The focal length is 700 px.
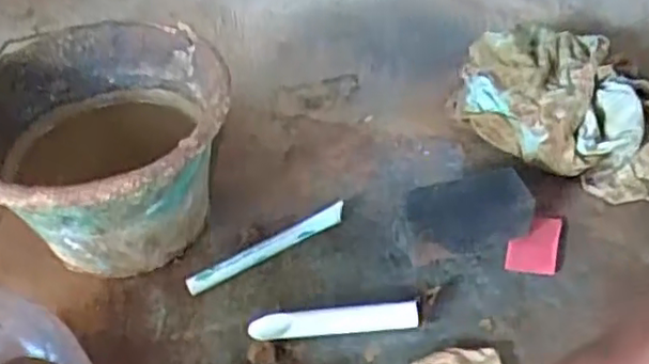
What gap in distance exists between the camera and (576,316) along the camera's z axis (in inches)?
24.48

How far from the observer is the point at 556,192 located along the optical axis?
702 millimetres

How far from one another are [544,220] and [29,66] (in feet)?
1.772

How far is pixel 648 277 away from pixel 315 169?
344 mm

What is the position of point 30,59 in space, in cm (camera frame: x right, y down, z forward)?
(-30.1, -12.6, 70.3)

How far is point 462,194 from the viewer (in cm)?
65.8

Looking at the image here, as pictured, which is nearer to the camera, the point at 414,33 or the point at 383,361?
the point at 383,361

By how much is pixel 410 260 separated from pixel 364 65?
31.1 cm

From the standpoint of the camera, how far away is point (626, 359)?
1.113 feet

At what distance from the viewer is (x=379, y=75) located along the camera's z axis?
2.888ft

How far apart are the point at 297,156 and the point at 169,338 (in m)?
0.254

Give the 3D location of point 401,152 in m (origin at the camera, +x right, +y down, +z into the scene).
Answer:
(0.085, -0.033, 0.767)

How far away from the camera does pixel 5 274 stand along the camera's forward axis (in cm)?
70.2

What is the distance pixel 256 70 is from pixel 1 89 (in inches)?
13.84

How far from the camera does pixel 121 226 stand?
24.03 inches

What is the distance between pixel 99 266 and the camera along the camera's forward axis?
2.171 feet

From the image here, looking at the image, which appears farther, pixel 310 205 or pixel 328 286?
pixel 310 205

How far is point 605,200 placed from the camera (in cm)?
69.7

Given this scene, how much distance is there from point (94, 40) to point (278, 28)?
30.9 cm

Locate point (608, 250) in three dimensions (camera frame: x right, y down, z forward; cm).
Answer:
(26.9, 6.5, 66.6)

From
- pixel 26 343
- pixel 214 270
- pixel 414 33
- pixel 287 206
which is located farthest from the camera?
pixel 414 33

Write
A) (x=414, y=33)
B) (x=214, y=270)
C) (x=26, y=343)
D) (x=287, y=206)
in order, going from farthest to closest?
(x=414, y=33)
(x=287, y=206)
(x=214, y=270)
(x=26, y=343)
